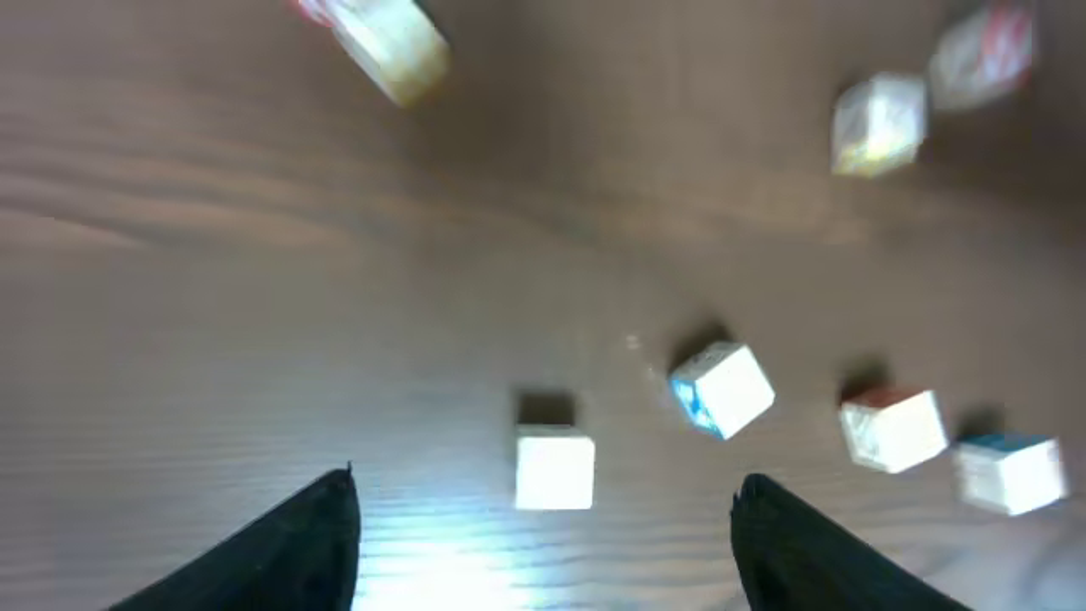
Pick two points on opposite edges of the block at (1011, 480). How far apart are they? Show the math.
Physical span ~ 4.1 cm
Endpoints: (1011, 435), (1011, 515)
Apparent span = 515 - 435 = 80 px
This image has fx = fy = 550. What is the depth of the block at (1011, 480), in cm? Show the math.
Distance = focal length * physical span / apparent span = 550 * 4.1 / 80 = 28.2 cm
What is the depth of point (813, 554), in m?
0.069
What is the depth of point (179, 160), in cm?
23.6
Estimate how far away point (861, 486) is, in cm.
29.4
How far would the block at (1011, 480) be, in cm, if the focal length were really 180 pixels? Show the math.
Distance = focal length * physical span / apparent span = 180 * 4.1 / 80 = 9.2 cm
